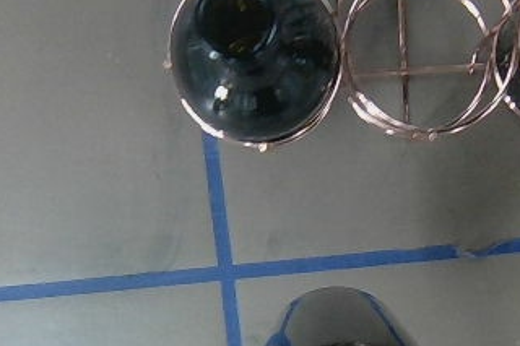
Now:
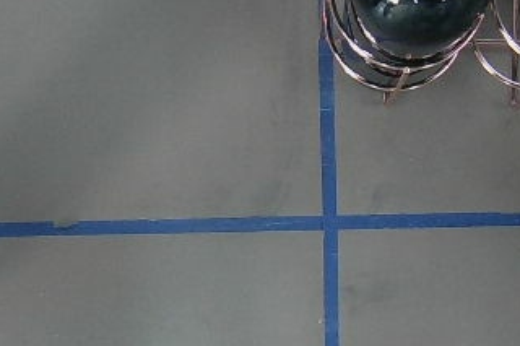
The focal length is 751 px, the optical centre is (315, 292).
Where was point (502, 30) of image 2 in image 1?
[362, 94]
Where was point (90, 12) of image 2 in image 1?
out of view
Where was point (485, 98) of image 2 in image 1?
[377, 131]
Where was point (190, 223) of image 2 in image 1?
[83, 284]
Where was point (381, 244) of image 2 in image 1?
[281, 291]
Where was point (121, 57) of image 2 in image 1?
out of view
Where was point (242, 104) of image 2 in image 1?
[123, 158]
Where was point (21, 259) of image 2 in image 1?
out of view
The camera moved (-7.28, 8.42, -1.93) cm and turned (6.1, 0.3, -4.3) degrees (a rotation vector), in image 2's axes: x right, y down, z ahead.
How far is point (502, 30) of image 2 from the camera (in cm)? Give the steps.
In image 1: (362, 94)
Lens distortion: small
Without the rotation = (362, 94) rotated by (-6.1, -0.3, 4.3) degrees = (369, 181)
Shift in y = 181 - 30 = 151 px
Pixels from centre = 181 - 292 = -111 px
Depth = (focal length * move down - pixels from centre * move ahead) / shift = (751 * 8.42 - (-111) * (-1.93)) / 151 = (6323.42 - 214.23) / 151 = 6109.19 / 151 = 40.5 cm
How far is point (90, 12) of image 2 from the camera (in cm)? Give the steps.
In image 1: out of view, so can't triangulate
Depth by eye ~ 50.8 cm
